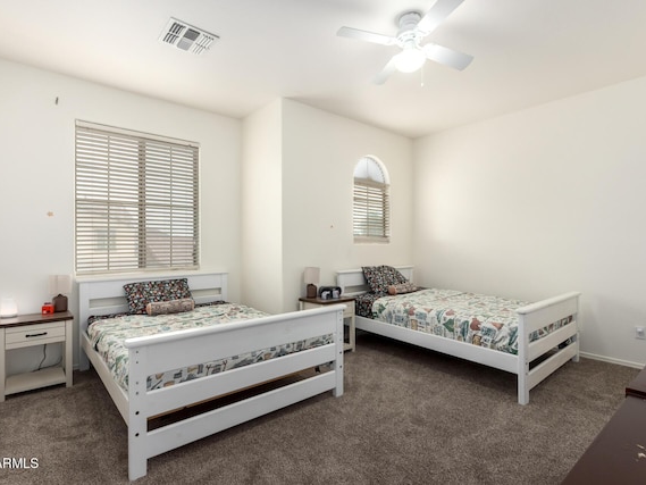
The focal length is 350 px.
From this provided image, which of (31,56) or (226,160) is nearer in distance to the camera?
(31,56)

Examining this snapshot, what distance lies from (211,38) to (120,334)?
2.36 metres

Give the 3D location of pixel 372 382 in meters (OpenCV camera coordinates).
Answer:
(0.43, 1.21, 3.06)

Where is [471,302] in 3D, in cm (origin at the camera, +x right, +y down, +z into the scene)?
(158, 64, 376)

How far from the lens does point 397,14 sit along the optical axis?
2.41m

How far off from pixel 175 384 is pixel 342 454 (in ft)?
3.39

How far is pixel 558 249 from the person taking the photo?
12.9 feet

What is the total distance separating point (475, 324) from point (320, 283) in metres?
1.83

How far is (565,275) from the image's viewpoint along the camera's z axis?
3866 mm

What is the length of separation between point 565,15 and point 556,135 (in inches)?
69.5

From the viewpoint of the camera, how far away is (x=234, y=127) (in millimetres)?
4470

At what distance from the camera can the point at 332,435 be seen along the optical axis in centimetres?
221

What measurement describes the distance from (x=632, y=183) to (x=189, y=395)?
4306mm

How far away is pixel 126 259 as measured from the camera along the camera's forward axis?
144 inches

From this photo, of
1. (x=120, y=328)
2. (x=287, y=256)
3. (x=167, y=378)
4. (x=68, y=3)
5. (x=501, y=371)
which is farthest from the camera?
(x=287, y=256)

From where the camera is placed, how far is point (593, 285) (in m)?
3.67

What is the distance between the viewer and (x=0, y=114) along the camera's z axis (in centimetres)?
302

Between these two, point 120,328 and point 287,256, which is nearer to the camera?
point 120,328

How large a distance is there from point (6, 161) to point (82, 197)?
61 cm

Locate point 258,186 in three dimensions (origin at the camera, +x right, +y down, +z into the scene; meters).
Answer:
(-0.78, -0.67, 4.20)

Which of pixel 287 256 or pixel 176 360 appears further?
pixel 287 256

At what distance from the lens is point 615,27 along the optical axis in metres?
2.59

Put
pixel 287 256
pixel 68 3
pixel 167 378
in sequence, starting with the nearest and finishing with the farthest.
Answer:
1. pixel 167 378
2. pixel 68 3
3. pixel 287 256
